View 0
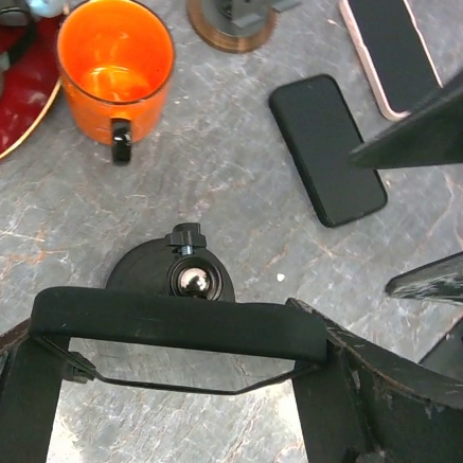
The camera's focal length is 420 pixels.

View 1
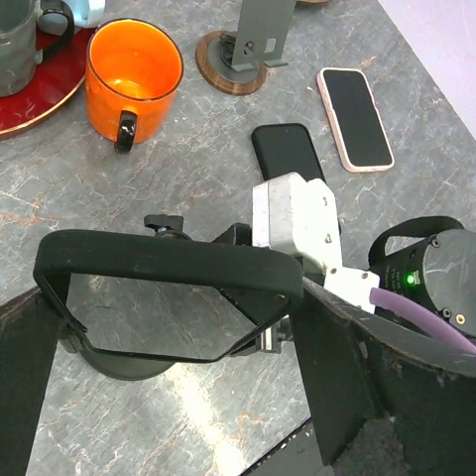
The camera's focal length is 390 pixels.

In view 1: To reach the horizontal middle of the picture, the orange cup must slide right.
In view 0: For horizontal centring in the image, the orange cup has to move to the right.
